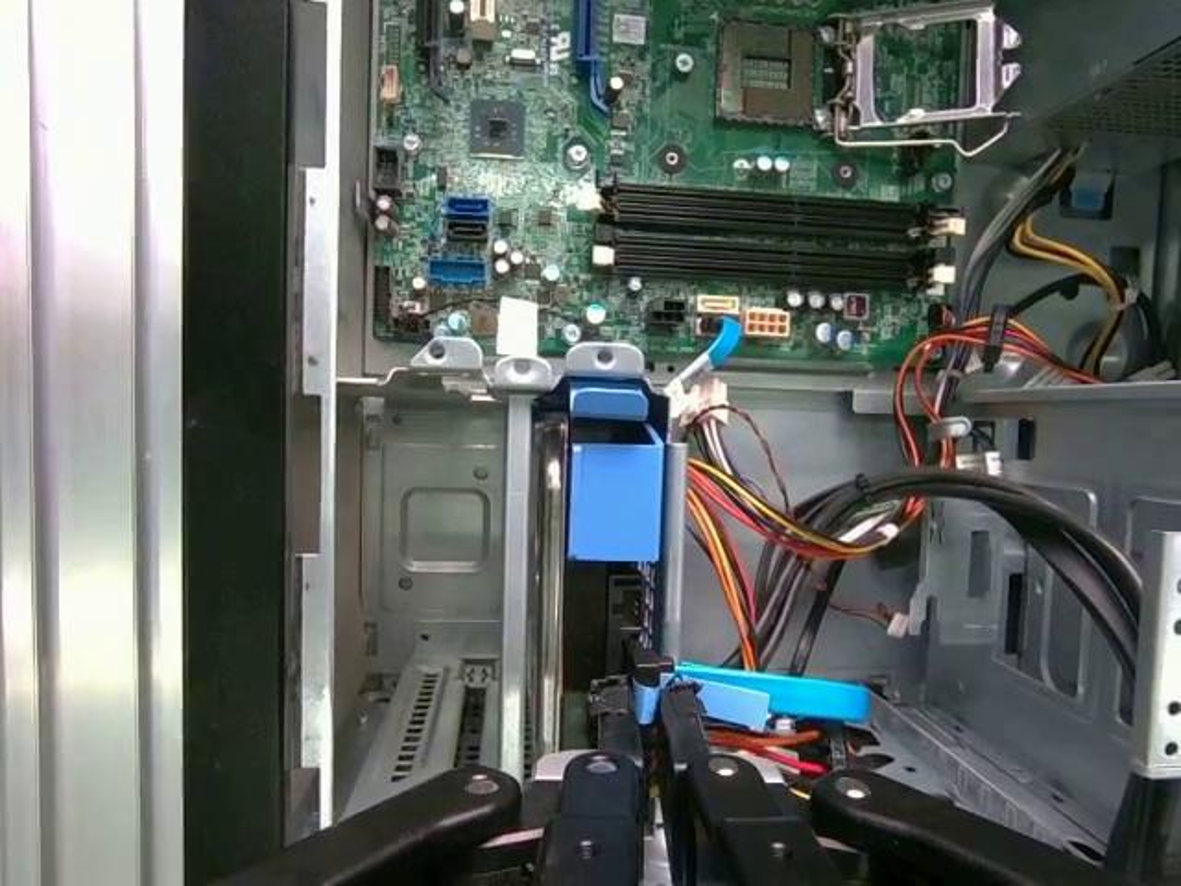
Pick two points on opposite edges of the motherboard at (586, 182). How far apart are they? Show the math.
Actual size: about 24.3 cm
Endpoints: (371, 182), (953, 182)
Size in pixels = 953 - 371 = 582 px
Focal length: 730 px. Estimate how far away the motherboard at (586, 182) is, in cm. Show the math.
Distance from the camera = focal length * actual size / size in pixels = 730 * 24.3 / 582 = 30.5 cm
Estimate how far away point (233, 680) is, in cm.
14.1
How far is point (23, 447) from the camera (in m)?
0.135
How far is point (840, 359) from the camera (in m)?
0.315
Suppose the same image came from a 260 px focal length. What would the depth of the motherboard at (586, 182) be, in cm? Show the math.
Distance from the camera = focal length * actual size / size in pixels = 260 * 24.3 / 582 = 10.9 cm
